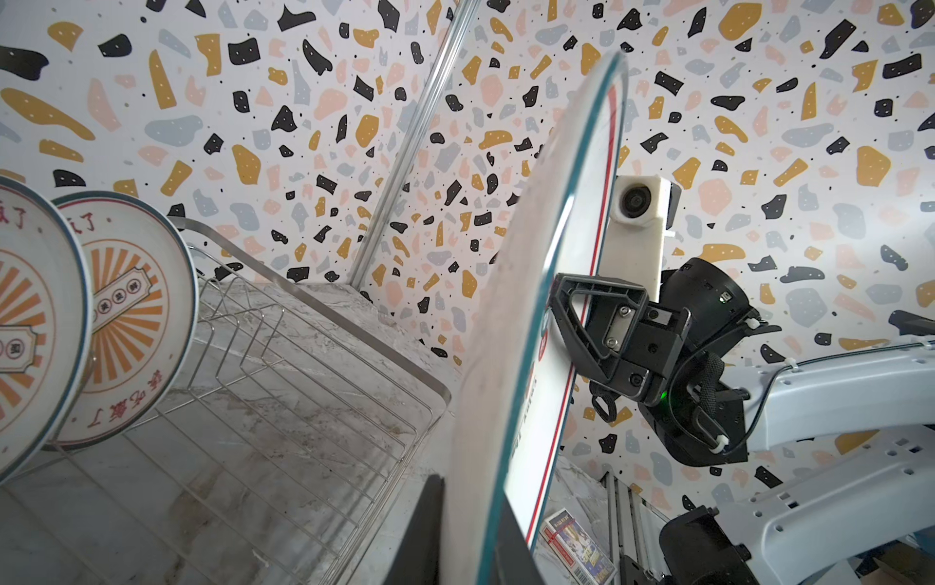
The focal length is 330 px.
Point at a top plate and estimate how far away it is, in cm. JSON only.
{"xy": [138, 257], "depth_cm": 25.5}
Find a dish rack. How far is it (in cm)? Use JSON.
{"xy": [248, 484], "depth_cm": 30.0}
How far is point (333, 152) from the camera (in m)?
0.649
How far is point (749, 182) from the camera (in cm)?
59.8
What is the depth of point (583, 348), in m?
0.199
